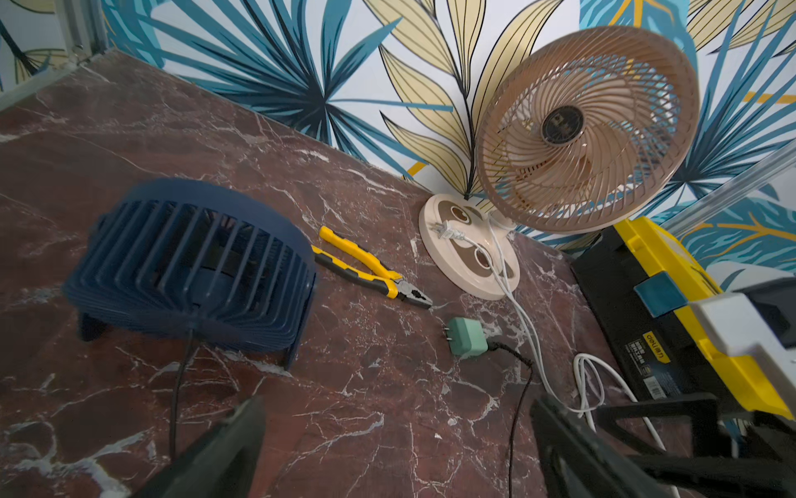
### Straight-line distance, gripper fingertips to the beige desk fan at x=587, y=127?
37.4 centimeters.

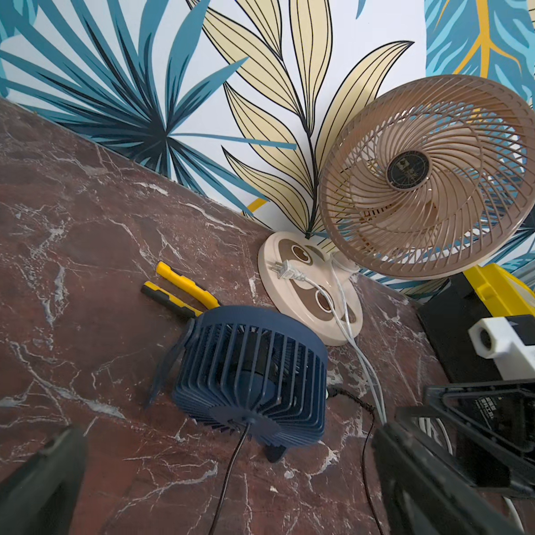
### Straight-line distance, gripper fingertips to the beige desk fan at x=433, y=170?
38.6 centimeters.

